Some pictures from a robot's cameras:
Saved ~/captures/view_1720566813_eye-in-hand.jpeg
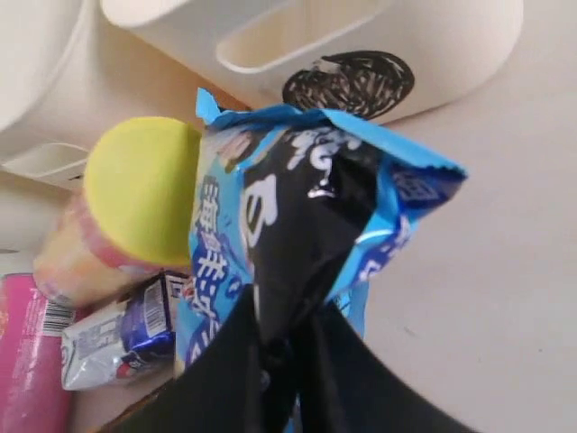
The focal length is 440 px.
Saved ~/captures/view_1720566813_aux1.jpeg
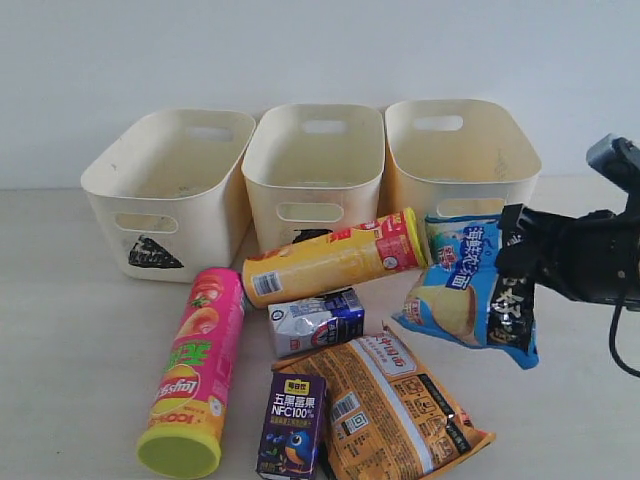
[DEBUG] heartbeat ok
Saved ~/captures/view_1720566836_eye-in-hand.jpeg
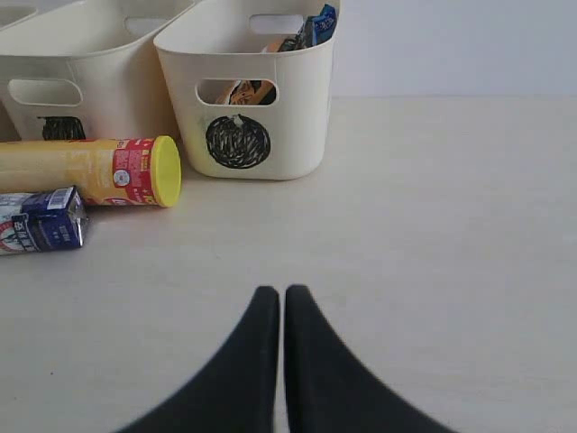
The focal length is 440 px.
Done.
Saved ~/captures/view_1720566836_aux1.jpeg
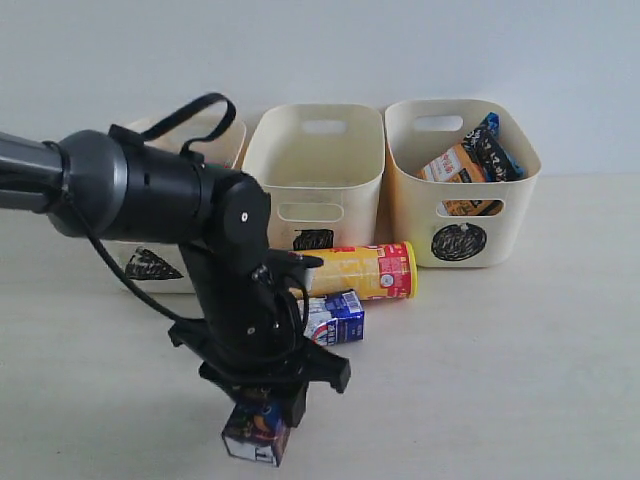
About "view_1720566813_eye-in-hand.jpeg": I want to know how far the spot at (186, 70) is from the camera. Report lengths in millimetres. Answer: 288 mm from the camera.
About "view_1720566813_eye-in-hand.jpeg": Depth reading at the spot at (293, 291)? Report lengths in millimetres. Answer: The depth is 85 mm.
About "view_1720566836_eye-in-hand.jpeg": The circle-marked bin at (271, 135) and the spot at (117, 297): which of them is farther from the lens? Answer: The farther one is the circle-marked bin at (271, 135).
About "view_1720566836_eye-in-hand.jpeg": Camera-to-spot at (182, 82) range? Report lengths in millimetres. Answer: It's roughly 427 mm from the lens.
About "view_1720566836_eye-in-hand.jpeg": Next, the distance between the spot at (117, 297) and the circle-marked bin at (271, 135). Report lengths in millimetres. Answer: Around 206 mm, point to point.
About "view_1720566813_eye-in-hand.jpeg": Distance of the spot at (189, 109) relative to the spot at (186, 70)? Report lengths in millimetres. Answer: Approximately 25 mm.
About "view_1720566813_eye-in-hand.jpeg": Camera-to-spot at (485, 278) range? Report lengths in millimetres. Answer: Looks like 217 mm.
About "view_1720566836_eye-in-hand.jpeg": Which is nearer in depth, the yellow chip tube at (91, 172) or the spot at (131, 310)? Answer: The spot at (131, 310) sits closer.
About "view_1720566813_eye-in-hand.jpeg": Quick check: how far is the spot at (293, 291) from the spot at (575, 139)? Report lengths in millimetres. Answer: Best guess: 191 mm.
